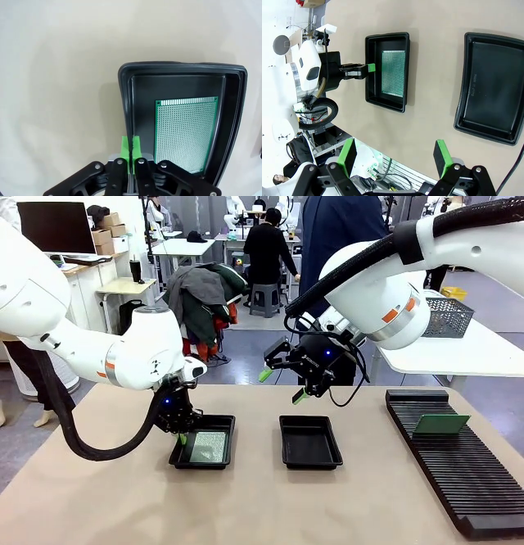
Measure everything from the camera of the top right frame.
> What depth does the camera see the BCB located at column 394, row 73 at?
approximately 37.8 cm
> Compare the depth of pixel column 283, row 118 and the bare tray located at column 491, row 88. Which is farther?
the bare tray located at column 491, row 88
> Please compare pixel column 329, row 23 and pixel column 394, row 141 and say which is nearer to the camera.
pixel column 394, row 141
> Between the bare tray located at column 491, row 88 and the BCB located at column 394, row 73, how far is it?
approximately 23.9 cm
> please estimate depth for pixel column 502, row 120
approximately 23.3 cm
> Depth estimate for pixel column 277, row 104, please.
approximately 19.5 cm
> So how far away from us is pixel column 314, row 6 in this picture?
approximately 220.4 cm
